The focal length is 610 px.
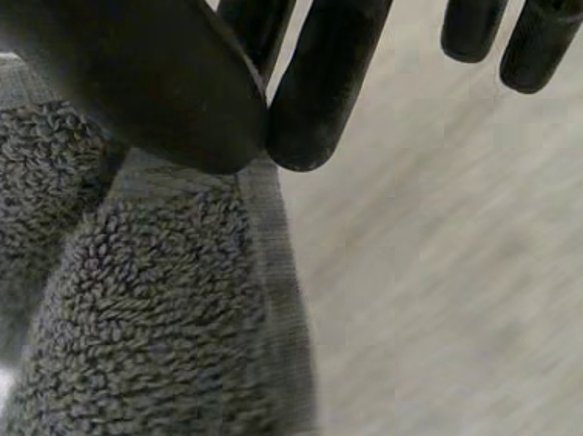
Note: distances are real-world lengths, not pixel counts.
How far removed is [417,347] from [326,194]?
18.7 centimetres

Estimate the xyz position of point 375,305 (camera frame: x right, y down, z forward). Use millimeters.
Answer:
(85, 89, 617)

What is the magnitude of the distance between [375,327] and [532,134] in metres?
0.247

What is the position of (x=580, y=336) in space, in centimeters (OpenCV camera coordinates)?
(25.9, 10.7, 54.3)

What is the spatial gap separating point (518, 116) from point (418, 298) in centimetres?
20.9

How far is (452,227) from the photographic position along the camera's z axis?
60.9 centimetres

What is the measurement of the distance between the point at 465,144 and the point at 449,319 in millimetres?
180

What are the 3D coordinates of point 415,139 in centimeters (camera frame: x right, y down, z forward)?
(13.1, -8.3, 64.2)

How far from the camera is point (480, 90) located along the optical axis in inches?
24.78

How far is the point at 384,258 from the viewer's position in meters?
0.625

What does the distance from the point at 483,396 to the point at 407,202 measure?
0.202 meters

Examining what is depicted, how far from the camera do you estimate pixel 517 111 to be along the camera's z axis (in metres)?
0.611

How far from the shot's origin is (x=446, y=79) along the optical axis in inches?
25.40

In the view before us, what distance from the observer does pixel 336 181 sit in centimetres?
66.2

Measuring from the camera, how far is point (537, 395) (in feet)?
1.789

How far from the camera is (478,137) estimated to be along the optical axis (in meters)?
0.619

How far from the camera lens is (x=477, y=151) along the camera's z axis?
0.617 meters

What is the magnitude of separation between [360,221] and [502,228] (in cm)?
14.2
